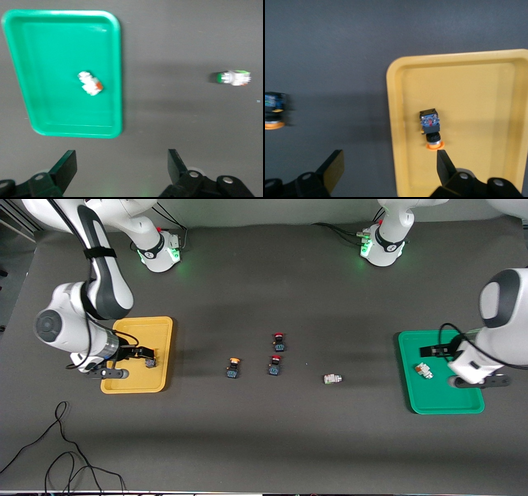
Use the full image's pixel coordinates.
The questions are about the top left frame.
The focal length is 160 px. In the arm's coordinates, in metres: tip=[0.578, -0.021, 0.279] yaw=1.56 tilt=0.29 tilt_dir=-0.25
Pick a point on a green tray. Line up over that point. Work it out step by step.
Green tray: pixel (54, 61)
Going straight down, the gripper lands at: (135, 85)
Offset right in the image ≈ -0.213 m
Offset up in the image ≈ 0.068 m
Image right, in the arm's axes = (cos(yaw), sin(yaw)) = (cos(1.56), sin(1.56)) = (0.011, 1.000)
Image up, in the arm's axes = (-sin(yaw), cos(yaw)) = (-1.000, 0.011)
Move = offset right × image right + offset up × image up = -0.213 × (0.011, 1.000) + 0.068 × (-1.000, 0.011) = (-0.070, -0.212) m
Goal = tip + move = (0.578, -0.021) + (-0.070, -0.212) = (0.508, -0.233) m
Length of the move = √((-0.070)² + (-0.212)²) = 0.223 m
Lined up already (within 0.02 m)? 0.223 ≥ 0.02, so no
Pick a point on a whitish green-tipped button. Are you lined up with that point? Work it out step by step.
Whitish green-tipped button: pixel (233, 77)
Going straight down, the gripper lands at: (135, 85)
Offset right in the image ≈ 0.234 m
Offset up in the image ≈ 0.027 m
Image right, in the arm's axes = (cos(yaw), sin(yaw)) = (cos(1.56), sin(1.56)) = (0.011, 1.000)
Image up, in the arm's axes = (-sin(yaw), cos(yaw)) = (-1.000, 0.011)
Move = offset right × image right + offset up × image up = 0.234 × (0.011, 1.000) + 0.027 × (-1.000, 0.011) = (-0.024, 0.234) m
Goal = tip + move = (0.578, -0.021) + (-0.024, 0.234) = (0.554, 0.213) m
Length of the move = √((-0.024)² + 0.234²) = 0.235 m
Lined up (within 0.02 m)? 0.235 ≥ 0.02, so no
